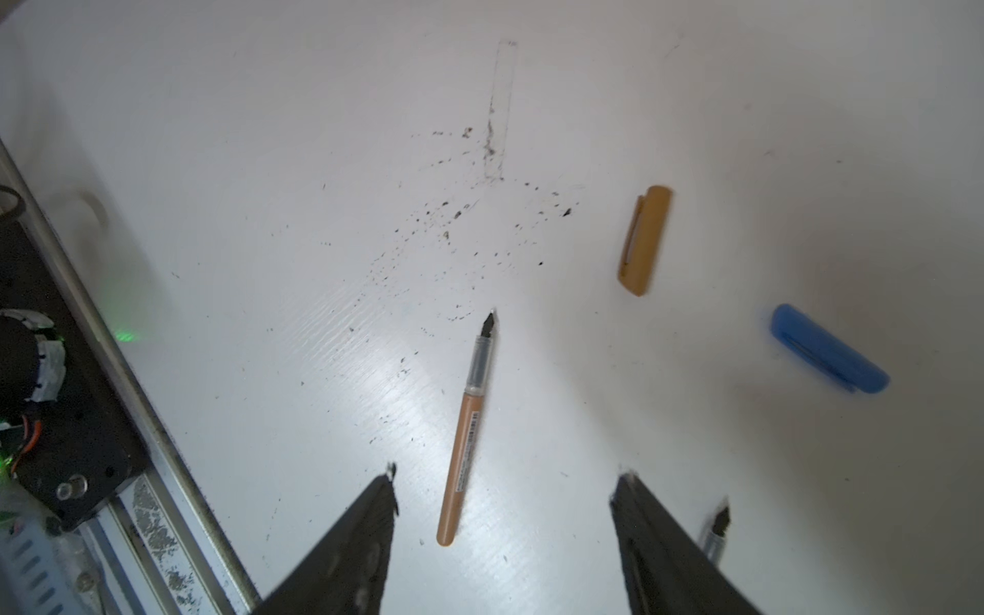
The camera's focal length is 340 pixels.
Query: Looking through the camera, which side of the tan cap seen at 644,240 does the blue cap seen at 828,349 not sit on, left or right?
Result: left
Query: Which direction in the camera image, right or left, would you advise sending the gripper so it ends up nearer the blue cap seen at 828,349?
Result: right
